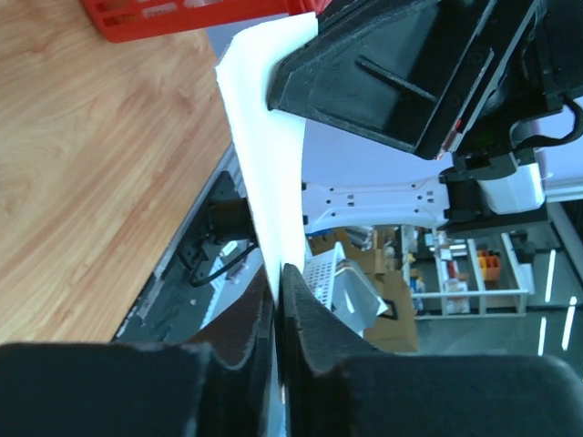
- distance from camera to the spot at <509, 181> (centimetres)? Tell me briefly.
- The z-distance from the camera to the spot at <509, 181> is 40.2 centimetres.
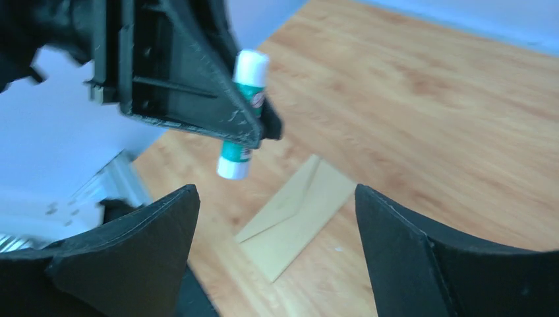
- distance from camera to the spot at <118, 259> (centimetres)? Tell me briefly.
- The z-distance from the camera to the spot at <118, 259> is 7.6 centimetres.
